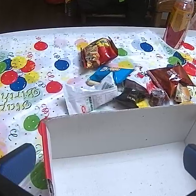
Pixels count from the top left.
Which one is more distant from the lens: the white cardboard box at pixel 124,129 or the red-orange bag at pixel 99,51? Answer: the red-orange bag
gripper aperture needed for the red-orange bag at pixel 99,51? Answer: 3.7 inches
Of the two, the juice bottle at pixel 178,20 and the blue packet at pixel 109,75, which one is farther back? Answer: the juice bottle
